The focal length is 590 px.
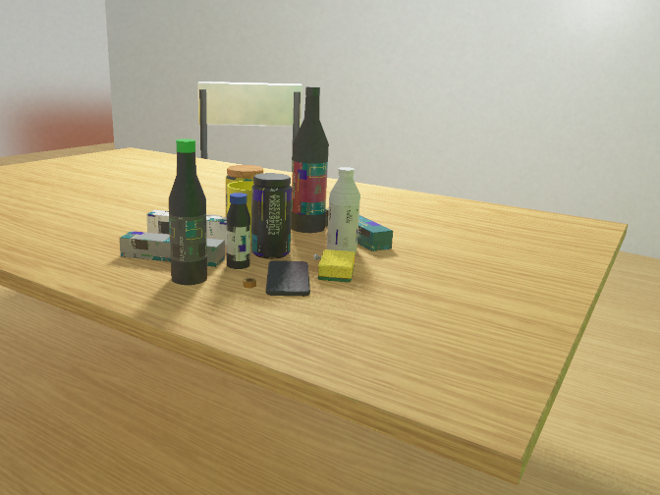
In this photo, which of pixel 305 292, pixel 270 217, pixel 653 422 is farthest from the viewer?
pixel 653 422

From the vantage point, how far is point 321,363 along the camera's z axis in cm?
73.5

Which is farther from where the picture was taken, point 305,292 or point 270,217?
point 270,217

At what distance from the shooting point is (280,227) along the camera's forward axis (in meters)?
1.08

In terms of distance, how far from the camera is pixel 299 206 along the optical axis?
1256 millimetres

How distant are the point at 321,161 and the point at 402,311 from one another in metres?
0.45

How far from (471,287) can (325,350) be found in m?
0.35

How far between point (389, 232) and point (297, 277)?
0.27 meters

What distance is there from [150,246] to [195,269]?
14.9 centimetres

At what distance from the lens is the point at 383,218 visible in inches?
55.59

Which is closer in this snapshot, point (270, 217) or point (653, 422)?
point (270, 217)

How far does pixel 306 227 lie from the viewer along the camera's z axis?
1.26 m

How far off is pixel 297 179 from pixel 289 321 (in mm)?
469

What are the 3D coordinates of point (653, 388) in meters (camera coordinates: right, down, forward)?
(1.015, 0.443, 1.929)

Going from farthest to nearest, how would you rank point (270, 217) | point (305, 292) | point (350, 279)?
point (270, 217) > point (350, 279) > point (305, 292)

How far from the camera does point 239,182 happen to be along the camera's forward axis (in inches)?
48.75

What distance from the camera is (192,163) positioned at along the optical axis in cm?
91.4

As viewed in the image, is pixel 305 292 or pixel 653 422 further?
pixel 653 422

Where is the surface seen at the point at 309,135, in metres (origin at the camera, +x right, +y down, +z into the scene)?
(-0.042, -0.231, 1.213)

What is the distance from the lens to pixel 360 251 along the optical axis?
116.4cm

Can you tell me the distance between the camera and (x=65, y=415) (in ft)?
5.21

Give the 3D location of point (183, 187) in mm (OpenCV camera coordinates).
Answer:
(-229, -94, 912)

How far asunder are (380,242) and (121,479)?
32.92 inches
